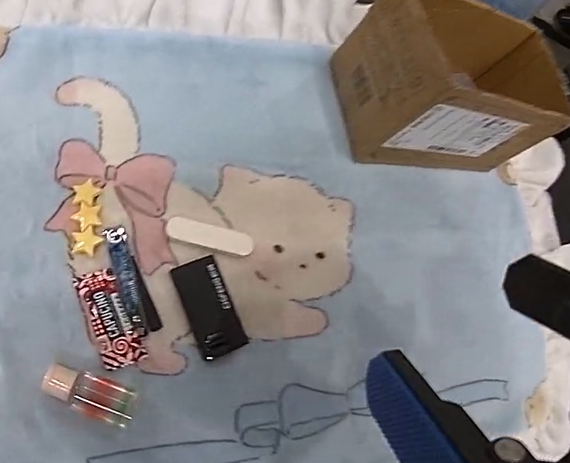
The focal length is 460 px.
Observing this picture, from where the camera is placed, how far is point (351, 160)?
0.361 m

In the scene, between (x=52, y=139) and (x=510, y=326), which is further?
(x=510, y=326)

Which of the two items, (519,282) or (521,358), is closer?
(519,282)

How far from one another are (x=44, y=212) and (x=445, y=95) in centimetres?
26.1

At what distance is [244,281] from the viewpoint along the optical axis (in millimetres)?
295

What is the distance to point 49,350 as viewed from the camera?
0.232 m

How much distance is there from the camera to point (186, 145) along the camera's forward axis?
1.002 feet

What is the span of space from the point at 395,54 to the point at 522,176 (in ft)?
0.812

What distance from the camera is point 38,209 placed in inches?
9.87

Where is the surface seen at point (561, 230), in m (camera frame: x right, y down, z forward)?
(0.343, 0.000, 0.483)

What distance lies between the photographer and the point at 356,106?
0.348 meters

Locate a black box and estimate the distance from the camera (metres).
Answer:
[208,307], 0.274 metres

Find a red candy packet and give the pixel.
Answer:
(112, 328)

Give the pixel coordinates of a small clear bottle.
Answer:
(93, 392)

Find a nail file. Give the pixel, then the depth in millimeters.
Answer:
(210, 237), 288 millimeters

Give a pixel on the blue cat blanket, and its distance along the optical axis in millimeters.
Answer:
[373,339], 324 millimeters

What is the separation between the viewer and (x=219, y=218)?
0.301 m

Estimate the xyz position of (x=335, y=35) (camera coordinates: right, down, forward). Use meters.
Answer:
(0.053, -0.177, 0.392)

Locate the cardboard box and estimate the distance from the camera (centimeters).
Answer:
[440,80], 26.2 centimeters

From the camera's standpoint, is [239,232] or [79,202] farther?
[239,232]

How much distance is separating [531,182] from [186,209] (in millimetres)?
379

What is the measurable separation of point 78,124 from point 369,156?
0.219 metres

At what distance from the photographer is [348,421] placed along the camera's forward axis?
11.76 inches
